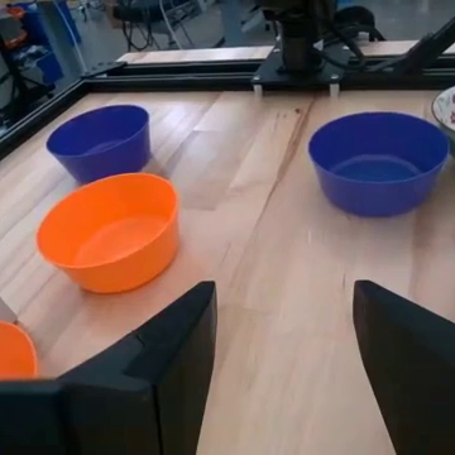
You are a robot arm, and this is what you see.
[request] In the left-right direction, how far is the solid blue mini bowl at (378, 151) from the fingers (centimeters)?
[reply] 12.1 right
[request] How far to go forward till I'm level with the solid blue mini bowl at (378, 151) (centimeters)?
[reply] 33.1
